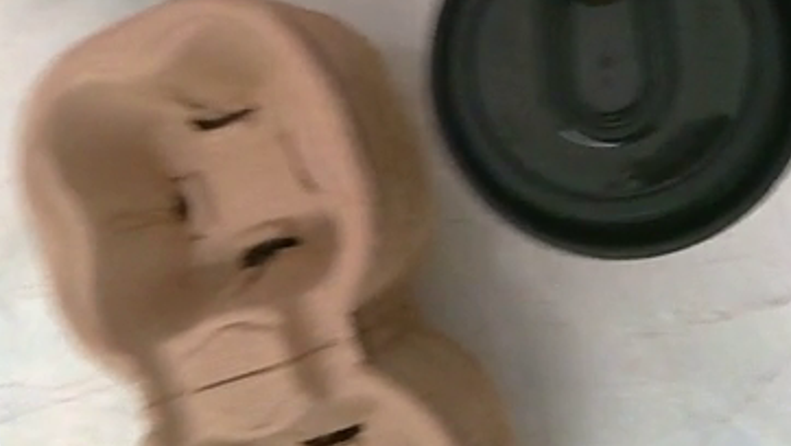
Input: To approach the brown pulp cup carrier from the side away from the lid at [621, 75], do I come in from the left or right, in the camera view?
[A] right
[B] left
Output: [B] left
Input: To put the brown pulp cup carrier on the opposite side of the lid in the camera's view, should it be moved right or left?
[A] right
[B] left
Output: [A] right
Input: With y growing downward, would a filter keeping objects whose y is greater than the y of the lid keep the brown pulp cup carrier?
[A] no
[B] yes
Output: [B] yes
Input: If the photo is revealed on screen with a downward wipe, which of the brown pulp cup carrier or the lid shows up first?
[A] the brown pulp cup carrier
[B] the lid
Output: [B] the lid
Input: Would a camera move just long enough to touch the brown pulp cup carrier be too short to touch the lid?
[A] no
[B] yes
Output: [A] no
Input: Which of the brown pulp cup carrier or the lid would a ball rolled straight from the camera at constant speed take longer to hit, if aimed at each in turn?
[A] the lid
[B] the brown pulp cup carrier
Output: [B] the brown pulp cup carrier
